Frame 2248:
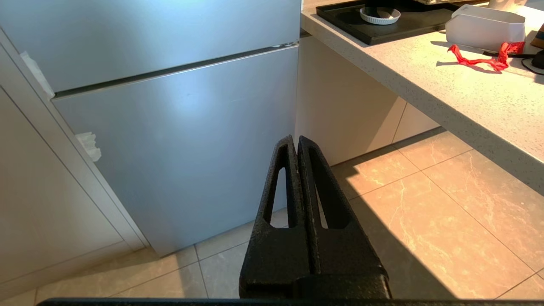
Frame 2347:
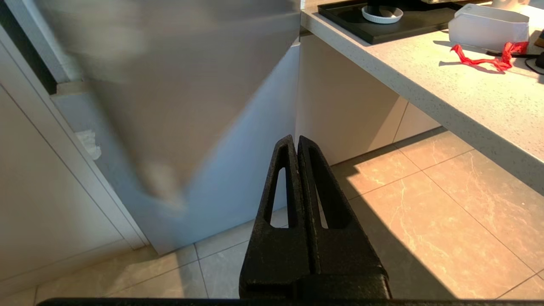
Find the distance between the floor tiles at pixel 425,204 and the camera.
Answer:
Approximately 138.6 centimetres
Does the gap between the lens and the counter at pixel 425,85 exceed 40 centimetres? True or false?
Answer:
True
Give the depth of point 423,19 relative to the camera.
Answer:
Approximately 71.8 centimetres
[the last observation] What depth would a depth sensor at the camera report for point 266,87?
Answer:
Approximately 82.7 centimetres
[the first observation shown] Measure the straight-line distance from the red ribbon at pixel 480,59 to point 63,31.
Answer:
Approximately 82.9 centimetres
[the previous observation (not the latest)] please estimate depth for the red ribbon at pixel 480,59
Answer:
Approximately 56.0 centimetres
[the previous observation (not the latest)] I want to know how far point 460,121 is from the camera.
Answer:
Approximately 45.9 centimetres
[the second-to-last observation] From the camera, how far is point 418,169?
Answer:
Approximately 154.5 centimetres
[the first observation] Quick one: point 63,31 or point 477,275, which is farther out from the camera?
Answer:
Point 477,275
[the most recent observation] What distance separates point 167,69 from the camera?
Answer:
Approximately 67.2 centimetres
